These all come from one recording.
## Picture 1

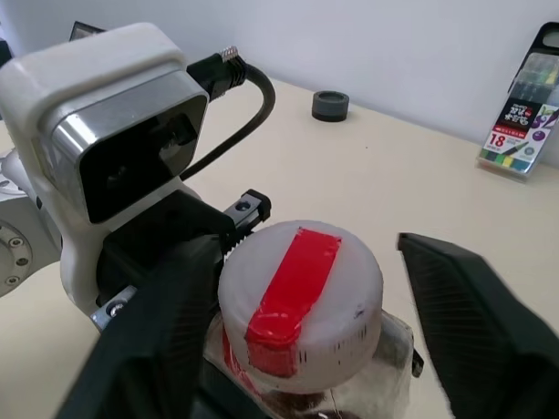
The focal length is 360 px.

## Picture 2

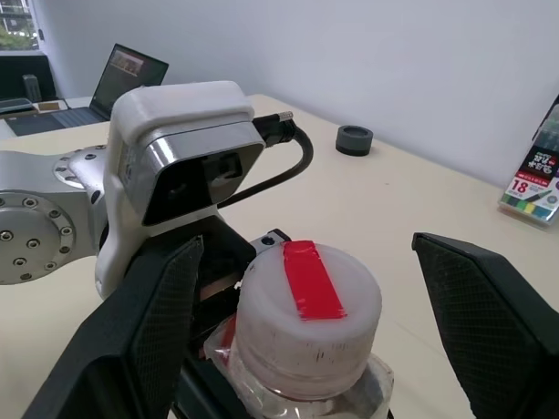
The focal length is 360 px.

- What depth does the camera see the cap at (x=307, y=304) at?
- About 9.6 cm.
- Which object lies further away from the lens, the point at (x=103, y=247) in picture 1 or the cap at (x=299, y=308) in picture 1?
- Farther: the point at (x=103, y=247) in picture 1
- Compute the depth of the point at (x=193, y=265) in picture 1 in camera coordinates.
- It's roughly 8.2 cm from the lens.
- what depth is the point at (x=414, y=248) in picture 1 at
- Looks like 9.1 cm.
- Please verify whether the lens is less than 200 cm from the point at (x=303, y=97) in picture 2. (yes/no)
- Yes
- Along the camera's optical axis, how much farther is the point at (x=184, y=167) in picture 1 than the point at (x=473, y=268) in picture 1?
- by 6.5 cm
